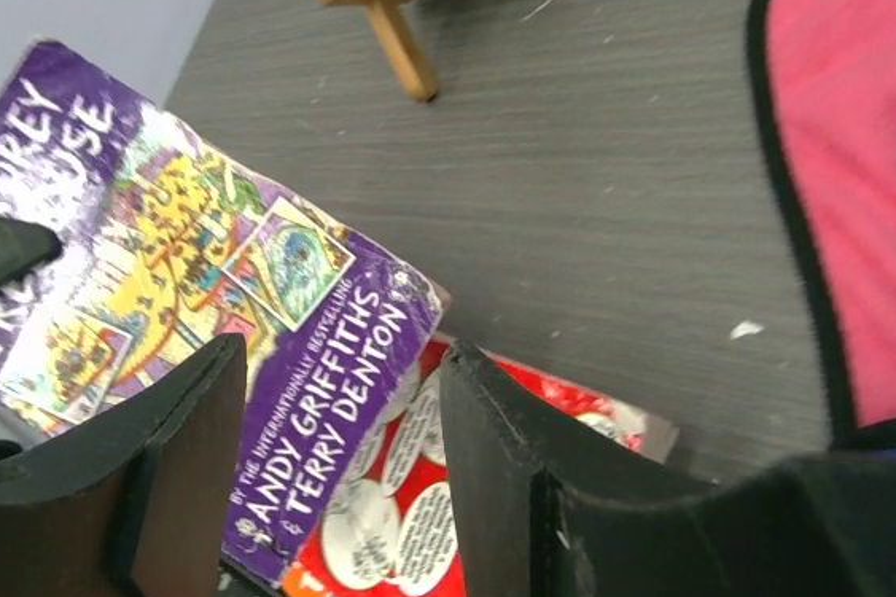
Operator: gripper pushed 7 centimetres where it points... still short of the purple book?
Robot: yes
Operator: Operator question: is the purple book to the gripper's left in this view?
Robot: yes
